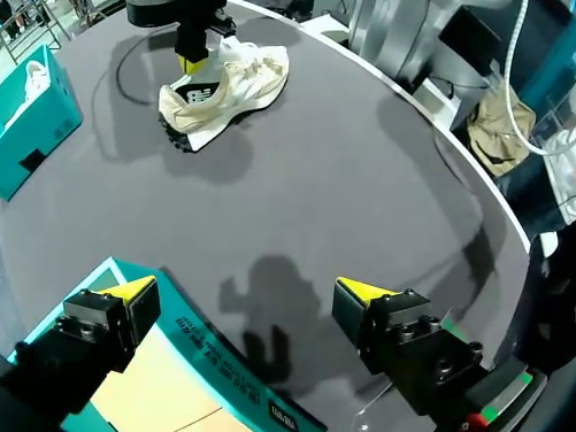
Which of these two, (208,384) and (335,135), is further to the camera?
(335,135)

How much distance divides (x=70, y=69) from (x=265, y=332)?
89.3cm

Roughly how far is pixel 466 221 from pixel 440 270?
13.3 cm

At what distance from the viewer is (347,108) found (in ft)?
1.479

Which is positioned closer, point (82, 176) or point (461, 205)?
point (82, 176)

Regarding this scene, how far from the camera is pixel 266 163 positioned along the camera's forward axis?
39.0cm

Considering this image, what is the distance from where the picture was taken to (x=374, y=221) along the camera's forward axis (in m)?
0.383

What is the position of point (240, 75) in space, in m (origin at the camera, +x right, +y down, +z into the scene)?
(-0.070, -0.223, 0.335)

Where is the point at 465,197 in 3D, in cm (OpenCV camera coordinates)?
(39.1, -3.0, 42.8)

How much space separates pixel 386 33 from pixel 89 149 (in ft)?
2.973

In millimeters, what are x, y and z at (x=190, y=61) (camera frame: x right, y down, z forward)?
(-125, -205, 256)

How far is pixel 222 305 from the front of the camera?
1.044 feet

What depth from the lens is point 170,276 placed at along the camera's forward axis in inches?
12.54

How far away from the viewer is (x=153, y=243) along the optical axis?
1.078ft

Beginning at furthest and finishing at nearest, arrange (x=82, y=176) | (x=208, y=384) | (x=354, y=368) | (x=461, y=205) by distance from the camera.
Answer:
(x=461, y=205)
(x=82, y=176)
(x=354, y=368)
(x=208, y=384)

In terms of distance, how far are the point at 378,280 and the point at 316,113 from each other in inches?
12.61

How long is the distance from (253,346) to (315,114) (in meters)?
0.411

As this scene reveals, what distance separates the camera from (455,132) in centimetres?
116.8

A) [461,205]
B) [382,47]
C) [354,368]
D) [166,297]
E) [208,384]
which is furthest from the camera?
[382,47]

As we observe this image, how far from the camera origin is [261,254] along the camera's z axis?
1.136ft

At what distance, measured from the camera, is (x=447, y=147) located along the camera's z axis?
46.3 centimetres

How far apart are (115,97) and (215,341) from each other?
0.540 m

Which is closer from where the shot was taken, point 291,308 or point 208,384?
point 208,384
